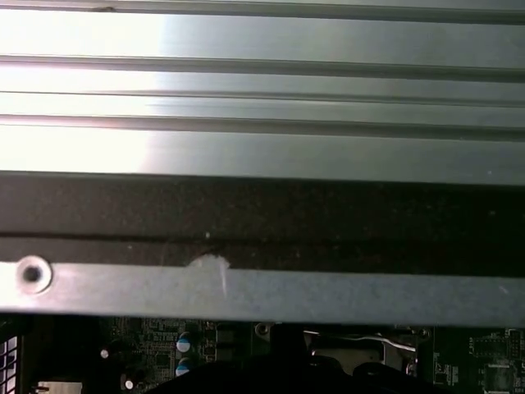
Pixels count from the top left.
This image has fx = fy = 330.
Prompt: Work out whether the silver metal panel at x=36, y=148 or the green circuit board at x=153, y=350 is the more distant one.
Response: The silver metal panel

